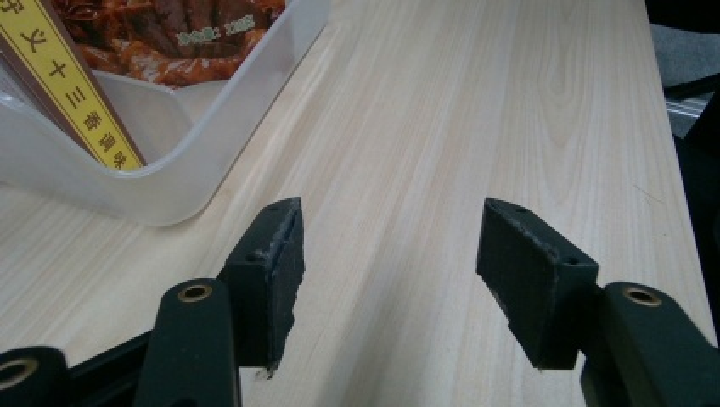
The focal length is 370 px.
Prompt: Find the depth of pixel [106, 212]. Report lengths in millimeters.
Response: 177 millimeters.

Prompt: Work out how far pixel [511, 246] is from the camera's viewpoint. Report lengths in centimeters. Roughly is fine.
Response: 9 centimeters.

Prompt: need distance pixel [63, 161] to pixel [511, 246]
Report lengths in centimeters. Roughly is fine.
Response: 15 centimeters.

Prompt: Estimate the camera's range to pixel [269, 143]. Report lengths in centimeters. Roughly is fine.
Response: 21 centimeters.

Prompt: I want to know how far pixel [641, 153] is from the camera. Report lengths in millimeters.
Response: 221 millimeters.

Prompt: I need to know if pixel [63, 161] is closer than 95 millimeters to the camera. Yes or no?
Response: No.

